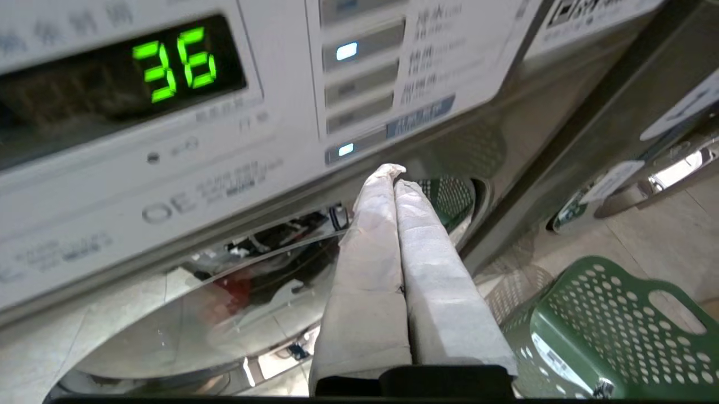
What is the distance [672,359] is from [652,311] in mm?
115

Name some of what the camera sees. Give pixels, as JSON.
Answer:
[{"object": "small lit button", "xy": [345, 150]}, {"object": "clothes", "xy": [234, 286]}]

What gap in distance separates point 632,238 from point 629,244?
2.4 centimetres

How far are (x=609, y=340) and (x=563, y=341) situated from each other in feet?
0.38

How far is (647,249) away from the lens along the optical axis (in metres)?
1.06

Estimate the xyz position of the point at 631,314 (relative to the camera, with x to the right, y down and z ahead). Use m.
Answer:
(0.575, 0.237, 0.766)

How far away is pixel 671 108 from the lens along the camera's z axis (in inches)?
13.07

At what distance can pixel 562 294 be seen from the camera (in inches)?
35.43

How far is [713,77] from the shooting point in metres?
0.30

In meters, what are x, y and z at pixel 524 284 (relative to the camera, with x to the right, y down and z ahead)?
(0.451, 0.226, 0.998)

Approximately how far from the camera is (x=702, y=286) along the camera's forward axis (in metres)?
1.01

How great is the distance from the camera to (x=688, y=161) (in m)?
0.71

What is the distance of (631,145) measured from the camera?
38.6 cm

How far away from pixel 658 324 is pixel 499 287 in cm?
35.6

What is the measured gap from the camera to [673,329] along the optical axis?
0.71 meters
